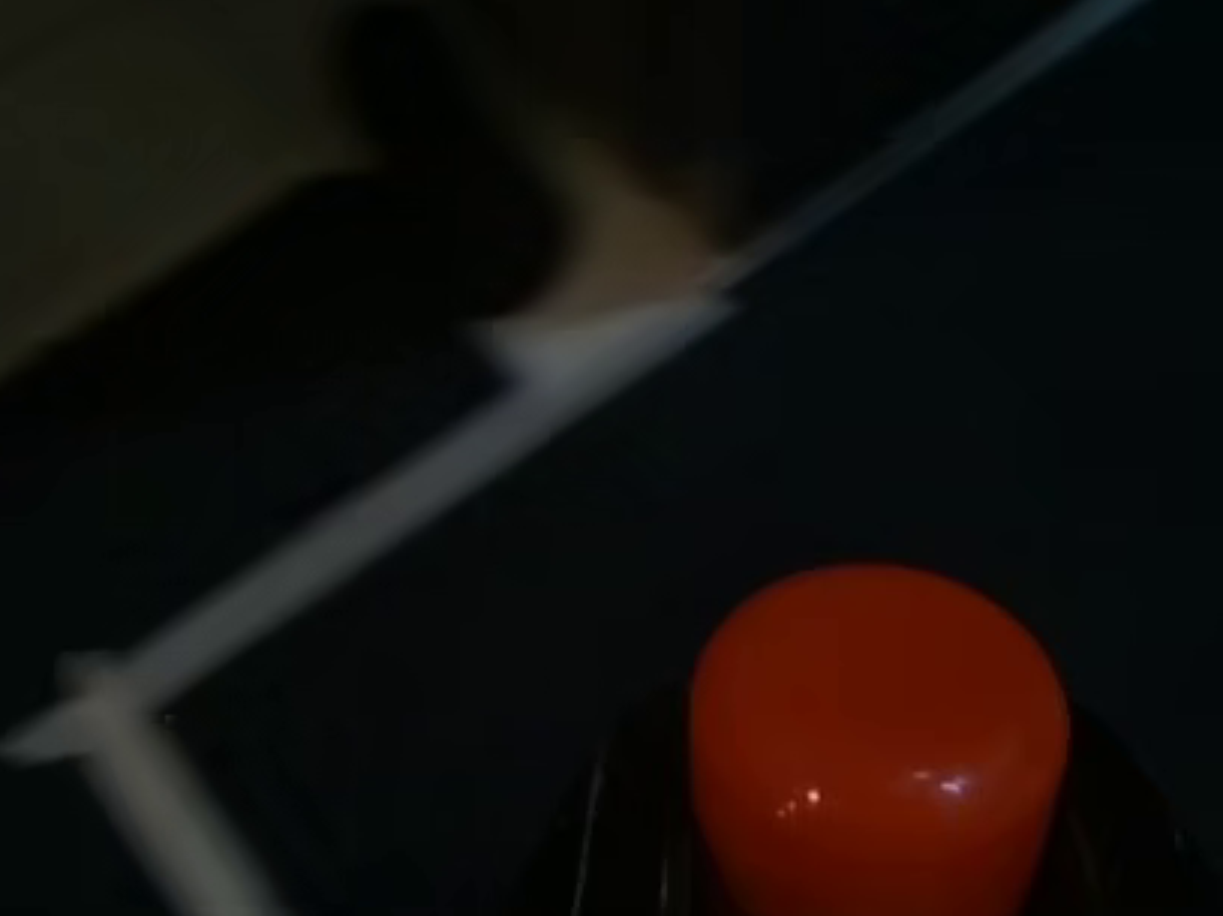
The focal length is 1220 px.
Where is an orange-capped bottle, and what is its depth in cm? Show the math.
Position in the image: (878, 722)
Opposite edges: (704, 879), (1029, 879)
Span in pixels = 1029 - 704 = 325 px
Real span ~ 2.0 cm
Distance = focal length * real span / span in pixels = 1220 * 2.0 / 325 = 7.5 cm
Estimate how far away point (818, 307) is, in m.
0.618
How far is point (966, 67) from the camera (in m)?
0.621
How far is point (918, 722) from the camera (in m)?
0.072
